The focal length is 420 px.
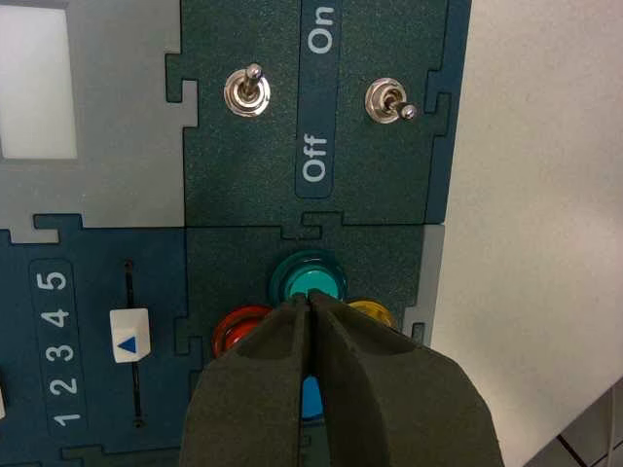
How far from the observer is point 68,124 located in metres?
0.140

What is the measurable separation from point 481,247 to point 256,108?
207 millimetres

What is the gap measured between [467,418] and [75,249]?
14.0 centimetres

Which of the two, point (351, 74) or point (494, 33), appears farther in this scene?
point (494, 33)

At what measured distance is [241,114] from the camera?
15.3cm

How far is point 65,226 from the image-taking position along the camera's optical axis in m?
0.147

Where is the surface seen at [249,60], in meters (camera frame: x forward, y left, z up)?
(0.151, 0.022, 0.062)

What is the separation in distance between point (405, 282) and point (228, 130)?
0.326 feet

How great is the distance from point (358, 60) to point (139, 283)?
11.9cm

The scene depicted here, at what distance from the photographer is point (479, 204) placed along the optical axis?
29.0cm

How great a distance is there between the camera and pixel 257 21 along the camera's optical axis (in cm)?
14.8

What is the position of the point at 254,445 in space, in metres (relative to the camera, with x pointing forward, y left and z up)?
(0.068, 0.009, -0.035)

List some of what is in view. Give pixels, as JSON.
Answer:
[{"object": "green button", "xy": [307, 281]}]

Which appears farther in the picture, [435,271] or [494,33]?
[494,33]

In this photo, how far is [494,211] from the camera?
0.294 m

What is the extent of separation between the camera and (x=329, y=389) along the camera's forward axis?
0.371ft

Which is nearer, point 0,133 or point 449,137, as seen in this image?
point 0,133

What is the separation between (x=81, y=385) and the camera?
162mm
